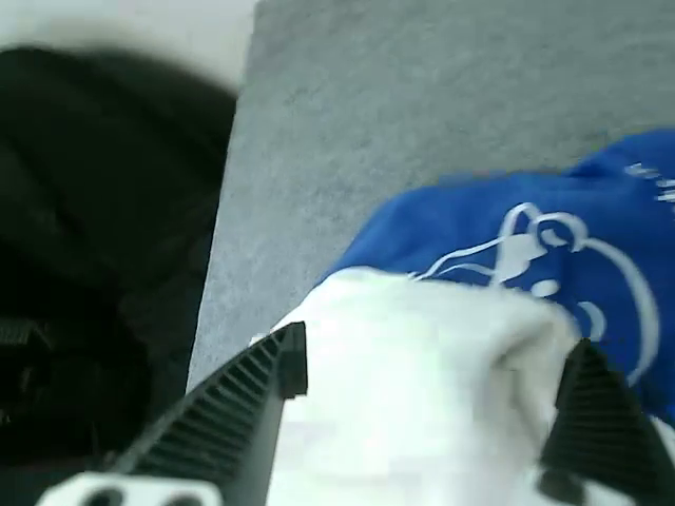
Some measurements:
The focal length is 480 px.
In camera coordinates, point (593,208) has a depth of 25 cm.
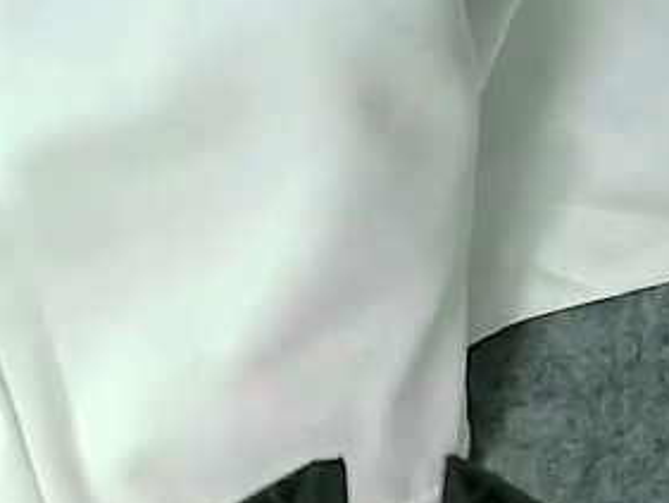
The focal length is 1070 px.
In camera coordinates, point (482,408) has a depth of 26 cm.
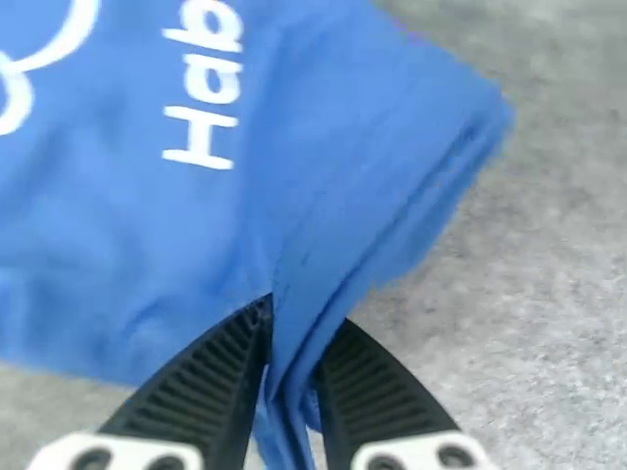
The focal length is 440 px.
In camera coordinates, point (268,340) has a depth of 12 cm.
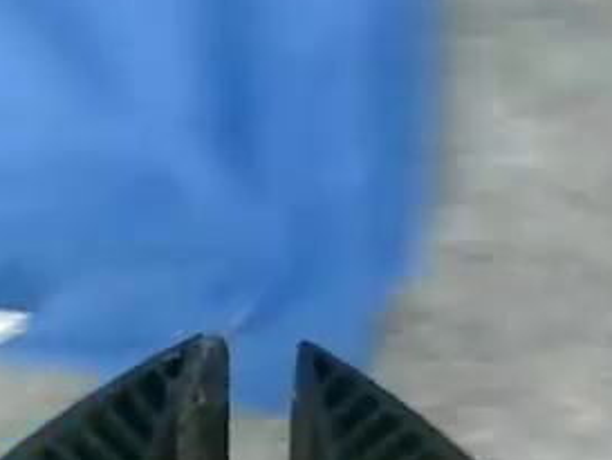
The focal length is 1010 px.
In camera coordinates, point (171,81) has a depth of 20 cm.
